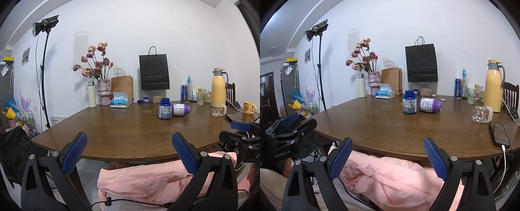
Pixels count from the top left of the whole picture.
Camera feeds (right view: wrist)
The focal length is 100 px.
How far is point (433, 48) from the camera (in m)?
0.618
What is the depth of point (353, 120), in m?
0.403
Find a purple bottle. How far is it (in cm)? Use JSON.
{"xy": [430, 105], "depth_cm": 40.2}
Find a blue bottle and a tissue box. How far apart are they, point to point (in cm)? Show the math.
Blue bottle: at (409, 102), depth: about 40.9 cm
Tissue box: at (385, 93), depth: about 76.3 cm
Gap across the image: about 14.6 cm
Depth gap = 76.3 - 40.9 = 35.4 cm
Distance = sqrt(gap across the image^2 + depth gap^2) = sqrt(14.6^2 + 35.4^2) = 38.3 cm
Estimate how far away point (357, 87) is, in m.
1.150
